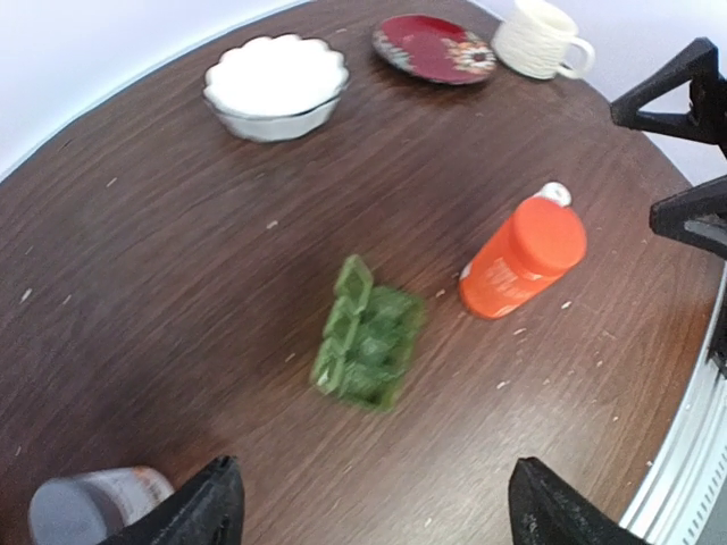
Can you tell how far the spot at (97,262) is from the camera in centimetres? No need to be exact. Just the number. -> 28
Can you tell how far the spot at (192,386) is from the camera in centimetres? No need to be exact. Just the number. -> 26
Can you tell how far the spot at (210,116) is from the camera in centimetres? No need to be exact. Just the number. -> 35
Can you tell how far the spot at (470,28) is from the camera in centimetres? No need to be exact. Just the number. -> 48
